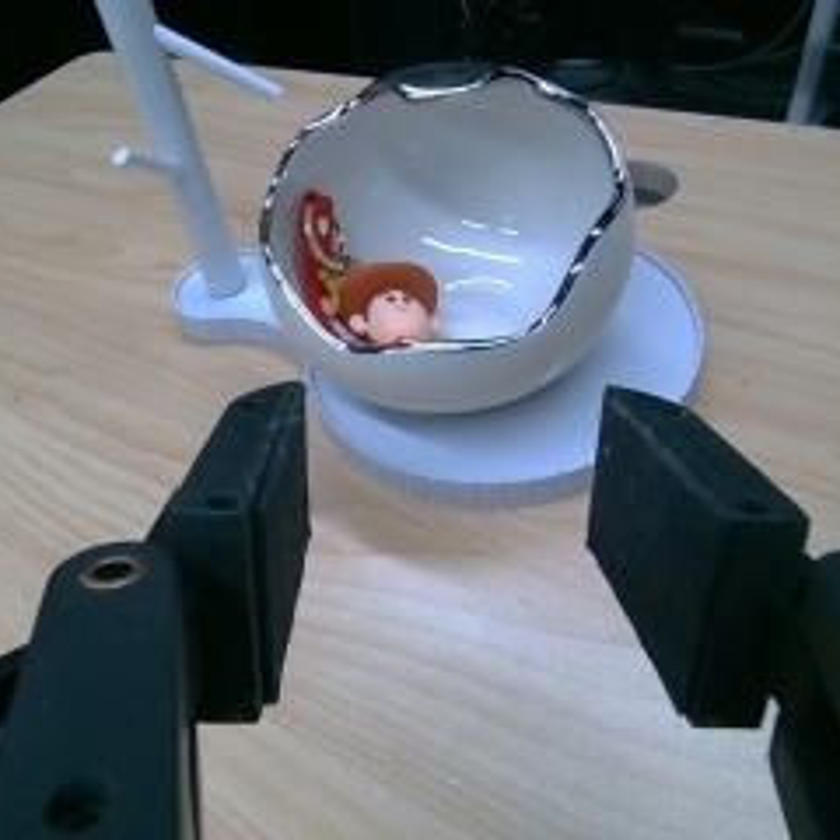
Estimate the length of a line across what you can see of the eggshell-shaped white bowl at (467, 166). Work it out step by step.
Real size: about 12.3 cm
Opposite edges: (431, 70), (465, 412)
Size in the image = sqrt((465 - 431)^2 + (412 - 70)^2) = 344 px
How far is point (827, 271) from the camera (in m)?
0.341
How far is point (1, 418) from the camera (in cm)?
36.7
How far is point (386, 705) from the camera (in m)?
0.240
